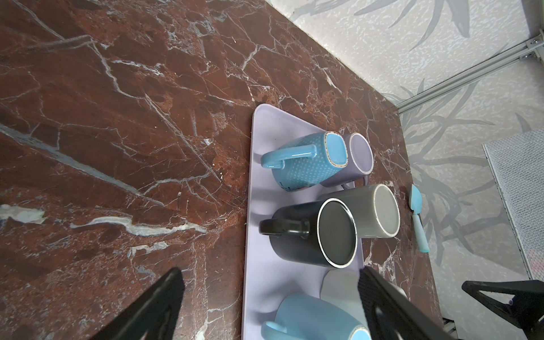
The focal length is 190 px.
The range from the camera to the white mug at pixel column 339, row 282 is 31.2 centimeters.
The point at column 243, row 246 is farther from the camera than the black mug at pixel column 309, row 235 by 4.3 centimeters.
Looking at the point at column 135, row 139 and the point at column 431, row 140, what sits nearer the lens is the point at column 135, row 139.
